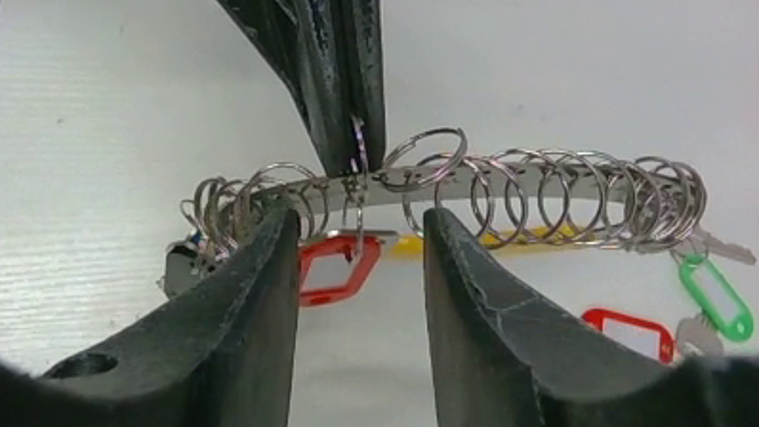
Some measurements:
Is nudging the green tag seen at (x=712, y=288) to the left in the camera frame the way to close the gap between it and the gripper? yes
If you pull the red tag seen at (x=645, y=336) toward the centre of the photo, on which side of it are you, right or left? left
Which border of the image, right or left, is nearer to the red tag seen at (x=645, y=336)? right
